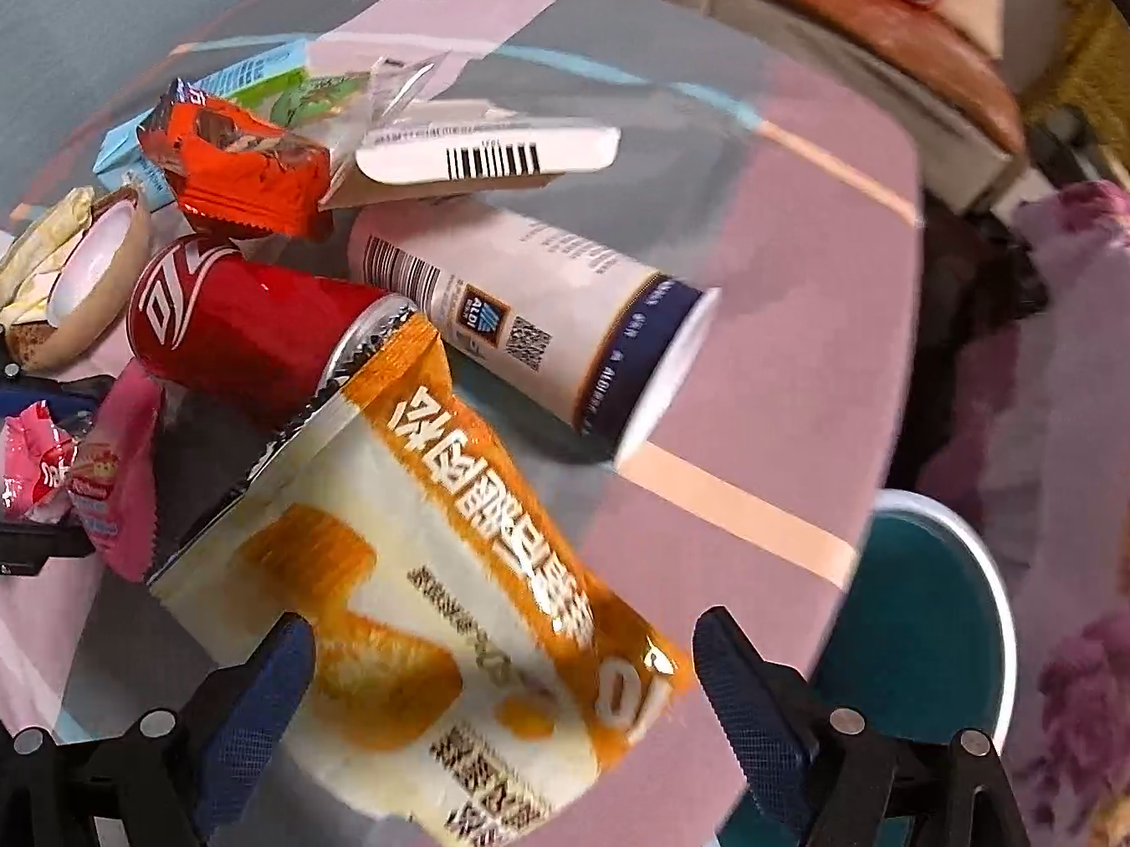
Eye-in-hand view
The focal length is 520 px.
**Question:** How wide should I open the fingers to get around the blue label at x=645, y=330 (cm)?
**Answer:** 1.3

